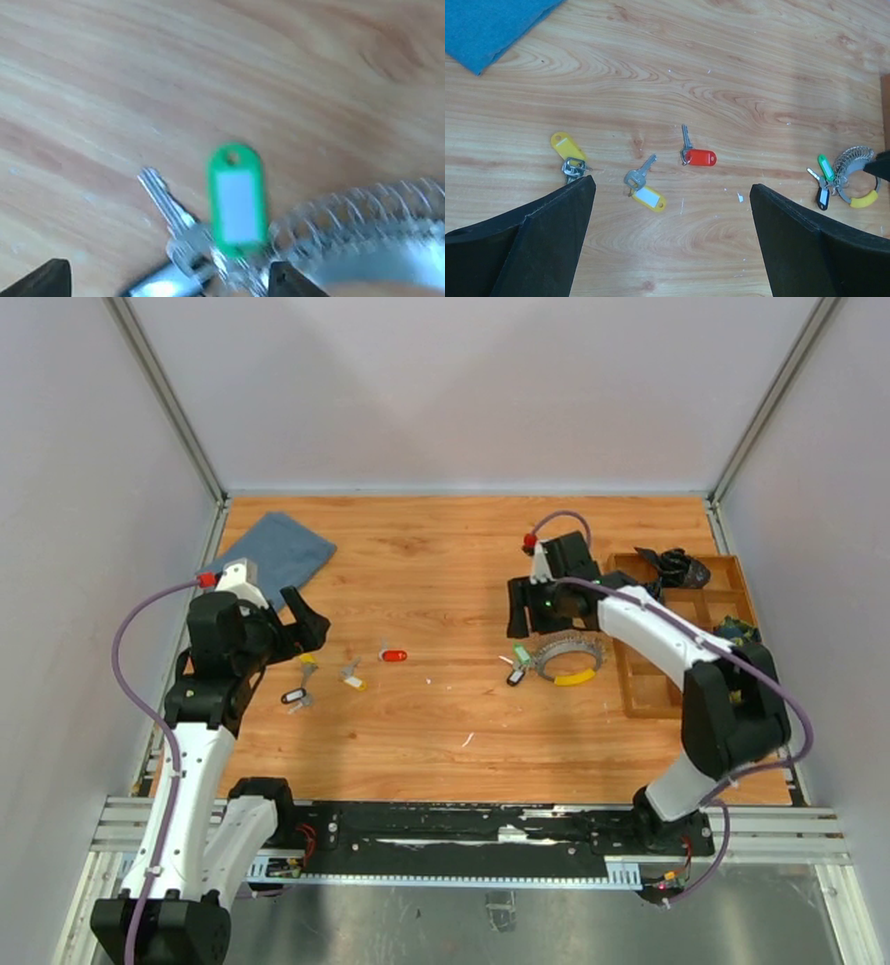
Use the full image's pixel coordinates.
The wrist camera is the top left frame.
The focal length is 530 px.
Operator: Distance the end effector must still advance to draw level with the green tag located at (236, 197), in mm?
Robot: 62
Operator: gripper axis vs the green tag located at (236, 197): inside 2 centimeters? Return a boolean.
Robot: False
